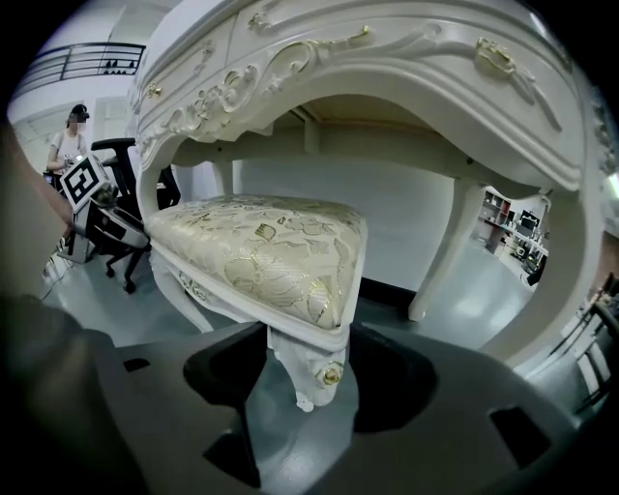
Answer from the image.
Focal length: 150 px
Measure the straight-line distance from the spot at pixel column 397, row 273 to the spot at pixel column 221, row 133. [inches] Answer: roughly 25.3 inches
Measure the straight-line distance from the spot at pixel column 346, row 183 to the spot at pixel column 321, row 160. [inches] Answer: roughly 4.7 inches
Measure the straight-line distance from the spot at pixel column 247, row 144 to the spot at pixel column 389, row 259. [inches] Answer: roughly 27.6 inches
